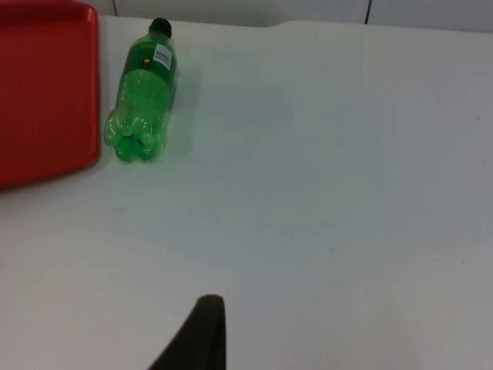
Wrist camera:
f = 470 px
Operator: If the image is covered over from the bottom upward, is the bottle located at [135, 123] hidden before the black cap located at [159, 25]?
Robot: Yes
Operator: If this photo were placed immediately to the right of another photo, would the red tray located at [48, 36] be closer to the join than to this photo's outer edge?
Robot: Yes
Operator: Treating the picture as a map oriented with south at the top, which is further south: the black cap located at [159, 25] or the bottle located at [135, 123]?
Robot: The black cap
